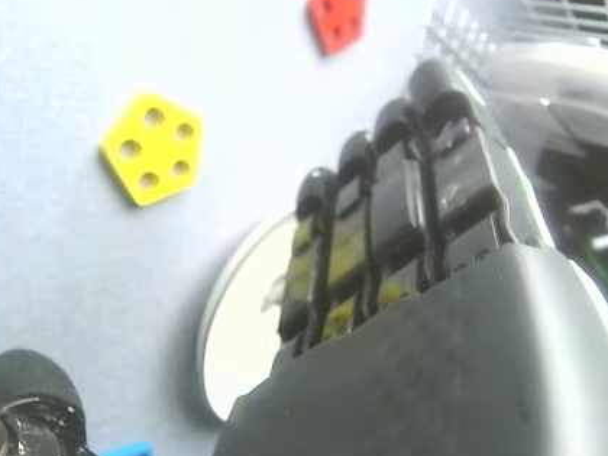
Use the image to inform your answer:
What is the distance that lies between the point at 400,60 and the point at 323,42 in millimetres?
108

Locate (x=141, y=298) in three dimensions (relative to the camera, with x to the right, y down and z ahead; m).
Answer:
(-0.091, 0.040, 0.268)

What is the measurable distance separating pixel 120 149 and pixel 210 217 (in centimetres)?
7.4

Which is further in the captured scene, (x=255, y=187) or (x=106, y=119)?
(x=255, y=187)

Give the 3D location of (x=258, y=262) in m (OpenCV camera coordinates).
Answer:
(-0.031, 0.024, 0.321)

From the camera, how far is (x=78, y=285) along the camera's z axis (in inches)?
9.32

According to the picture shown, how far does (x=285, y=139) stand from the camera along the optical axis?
1.055 feet

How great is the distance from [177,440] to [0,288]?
0.176 meters

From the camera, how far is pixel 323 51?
324mm

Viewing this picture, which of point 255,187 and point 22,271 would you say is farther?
point 255,187

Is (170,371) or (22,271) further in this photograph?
(170,371)

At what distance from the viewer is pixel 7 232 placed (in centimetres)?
20.5

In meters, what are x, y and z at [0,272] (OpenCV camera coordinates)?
(-0.130, 0.019, 0.207)

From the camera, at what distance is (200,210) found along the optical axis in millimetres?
283

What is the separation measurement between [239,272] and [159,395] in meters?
0.095

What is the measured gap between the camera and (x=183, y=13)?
240 mm

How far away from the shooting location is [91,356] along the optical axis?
0.254 metres

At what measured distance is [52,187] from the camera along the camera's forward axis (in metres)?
0.214

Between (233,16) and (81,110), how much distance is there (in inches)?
3.86

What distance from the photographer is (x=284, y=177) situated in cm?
33.1

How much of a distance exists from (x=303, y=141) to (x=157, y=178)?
0.121 m
